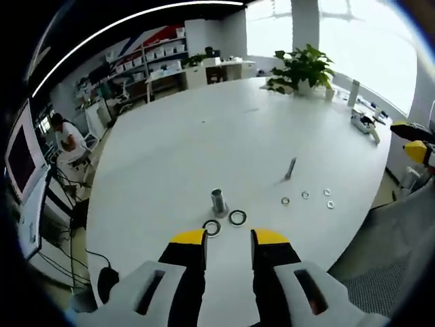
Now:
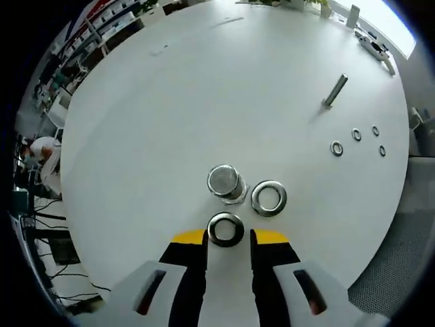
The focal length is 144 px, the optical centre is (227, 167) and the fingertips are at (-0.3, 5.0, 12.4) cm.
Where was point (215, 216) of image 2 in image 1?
[208, 221]
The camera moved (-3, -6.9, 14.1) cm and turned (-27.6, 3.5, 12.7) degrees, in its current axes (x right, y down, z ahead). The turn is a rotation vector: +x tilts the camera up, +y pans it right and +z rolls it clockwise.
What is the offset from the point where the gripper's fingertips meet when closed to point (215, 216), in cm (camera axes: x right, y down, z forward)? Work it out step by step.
In image 1: (208, 221)
Lens distortion: small
Corrected for the turn = (208, 221) rotated by (27.6, -3.5, -12.7) degrees = (205, 153)
Disparity in y = 153 - 216 = -63 px
Pixels from centre = 153 - 167 = -14 px
Depth = (focal length * move down - pixels from centre * move ahead) / disparity = (144 * (-6.9) - (-14) * 14.1) / (-63) = (-993.6 - (-197.4)) / (-63) = -796.2 / (-63) = 12.6 cm
Right of the camera ~ -1.0 cm
Down from the camera ~ 4.5 cm
From the fingertips = (right, down, depth) - fingertips = (-1.0, 4.5, 12.6) - (-0.3, 5.0, 12.4) = (-0.7, -0.5, 0.2) cm
Between the fingers? yes
